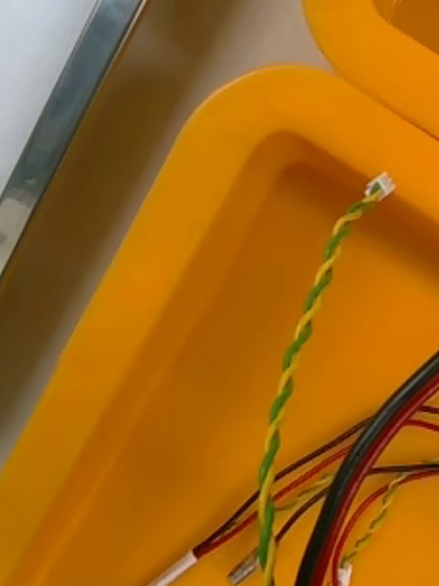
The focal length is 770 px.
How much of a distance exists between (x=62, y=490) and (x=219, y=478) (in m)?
0.07

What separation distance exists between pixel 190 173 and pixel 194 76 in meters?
0.08

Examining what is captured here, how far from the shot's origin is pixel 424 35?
23.2cm

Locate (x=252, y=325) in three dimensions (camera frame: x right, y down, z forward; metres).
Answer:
(0.011, 0.011, 0.252)

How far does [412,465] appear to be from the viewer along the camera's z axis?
0.814ft

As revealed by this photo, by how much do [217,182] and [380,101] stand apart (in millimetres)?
41

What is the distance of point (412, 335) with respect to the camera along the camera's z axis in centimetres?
24.4

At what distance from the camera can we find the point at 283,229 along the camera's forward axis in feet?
0.81

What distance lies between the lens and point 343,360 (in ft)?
0.82

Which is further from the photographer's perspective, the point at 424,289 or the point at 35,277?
the point at 35,277

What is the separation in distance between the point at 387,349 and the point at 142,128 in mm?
106

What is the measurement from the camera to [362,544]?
0.838 feet

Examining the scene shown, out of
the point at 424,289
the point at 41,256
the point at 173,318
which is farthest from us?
the point at 41,256

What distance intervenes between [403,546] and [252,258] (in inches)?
4.39

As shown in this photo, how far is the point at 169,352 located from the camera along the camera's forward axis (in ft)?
0.85

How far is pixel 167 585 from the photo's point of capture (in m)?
0.27

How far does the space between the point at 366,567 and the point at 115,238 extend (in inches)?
5.58

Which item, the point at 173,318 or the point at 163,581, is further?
the point at 163,581

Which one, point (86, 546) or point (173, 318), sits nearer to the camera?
point (173, 318)

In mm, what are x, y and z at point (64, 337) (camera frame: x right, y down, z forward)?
(-53, 16, 267)

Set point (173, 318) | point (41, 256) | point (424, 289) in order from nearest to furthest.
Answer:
1. point (173, 318)
2. point (424, 289)
3. point (41, 256)

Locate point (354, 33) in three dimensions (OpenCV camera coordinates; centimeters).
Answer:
(3.0, -5.7, 17.3)

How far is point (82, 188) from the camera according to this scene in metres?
0.26
